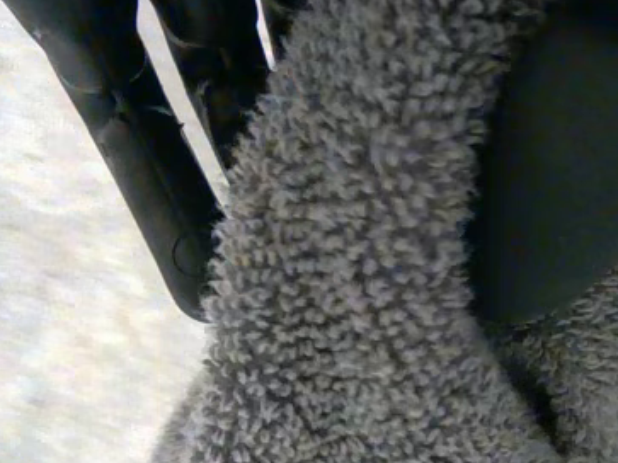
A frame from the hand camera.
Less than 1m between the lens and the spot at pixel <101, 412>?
Yep

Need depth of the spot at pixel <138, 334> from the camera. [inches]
~27.3in

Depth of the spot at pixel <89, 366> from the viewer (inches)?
~26.7in

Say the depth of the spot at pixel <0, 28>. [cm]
~66.6cm

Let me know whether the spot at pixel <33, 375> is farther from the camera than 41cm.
Yep

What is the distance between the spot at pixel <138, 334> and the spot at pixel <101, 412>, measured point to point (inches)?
~3.3in

